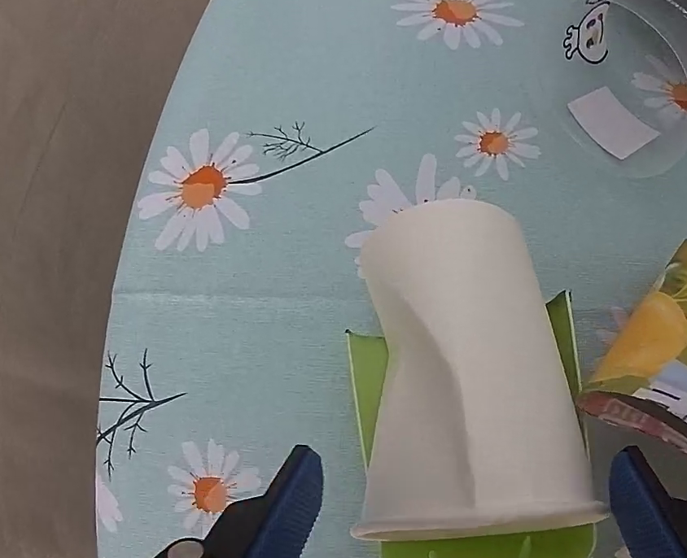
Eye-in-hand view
So how far away from us is point (448, 203) in this picture? Tell me briefly. Answer: Point (448, 203) has a depth from the camera of 13.9 cm.
I'd like the distance from the camera to the dented white paper cup at (472, 383). Answer in a sentence. Answer: The dented white paper cup at (472, 383) sits 11.6 cm from the camera.
Pick the nearer of point (461, 417) and point (270, 335). Answer in a sentence. Answer: Of point (461, 417) and point (270, 335), the one in front from the camera's view is point (461, 417).
Looking at this photo, what's the depth of point (339, 363)? Tell me briefly. Answer: From the lens, point (339, 363) is about 18.5 cm away.
Depth check: is point (89, 236) in front of point (214, 181) from the camera's point of view? Answer: no
How far apart, point to point, are the dented white paper cup at (472, 383) and point (214, 181)? Answer in a sentence. Answer: A string stretched from the dented white paper cup at (472, 383) to point (214, 181) would measure 15.4 cm.
Straight-line distance, point (89, 236) to point (461, 417)? Answer in a sentence. Answer: The actual distance between point (89, 236) and point (461, 417) is close to 48.1 cm.
